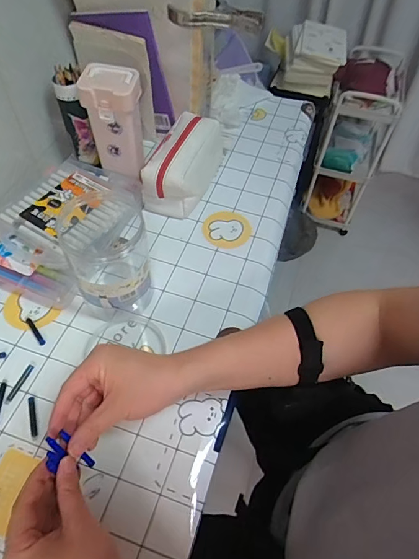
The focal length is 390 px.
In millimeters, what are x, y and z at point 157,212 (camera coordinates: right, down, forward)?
(-88, -114, 657)

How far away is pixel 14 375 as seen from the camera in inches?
19.08

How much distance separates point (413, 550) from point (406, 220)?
5.966ft

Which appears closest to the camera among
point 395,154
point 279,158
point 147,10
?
point 147,10

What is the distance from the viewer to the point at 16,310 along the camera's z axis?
53.9 centimetres

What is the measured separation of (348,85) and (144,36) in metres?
1.006

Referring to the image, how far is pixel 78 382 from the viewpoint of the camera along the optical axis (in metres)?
0.391

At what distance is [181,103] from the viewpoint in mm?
747

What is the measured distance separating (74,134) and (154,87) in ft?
0.532

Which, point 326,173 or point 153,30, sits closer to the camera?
point 153,30

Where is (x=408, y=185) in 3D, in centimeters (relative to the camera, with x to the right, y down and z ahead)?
(93.2, -44.1, 182.0)

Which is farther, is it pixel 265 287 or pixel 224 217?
pixel 224 217

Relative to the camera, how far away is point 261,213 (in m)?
0.678

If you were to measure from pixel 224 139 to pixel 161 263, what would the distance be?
29.4cm

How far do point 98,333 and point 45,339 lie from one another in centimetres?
6.8

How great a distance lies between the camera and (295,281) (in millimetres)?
1955

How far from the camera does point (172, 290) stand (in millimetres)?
573

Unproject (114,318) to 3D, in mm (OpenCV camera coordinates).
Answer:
(-131, 55, 539)

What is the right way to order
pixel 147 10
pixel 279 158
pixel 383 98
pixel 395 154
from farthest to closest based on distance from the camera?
pixel 395 154 > pixel 383 98 > pixel 279 158 > pixel 147 10

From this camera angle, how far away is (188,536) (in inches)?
15.83

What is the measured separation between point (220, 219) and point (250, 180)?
117 mm

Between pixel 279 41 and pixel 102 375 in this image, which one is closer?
pixel 102 375

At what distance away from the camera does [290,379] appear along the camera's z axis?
0.434 m
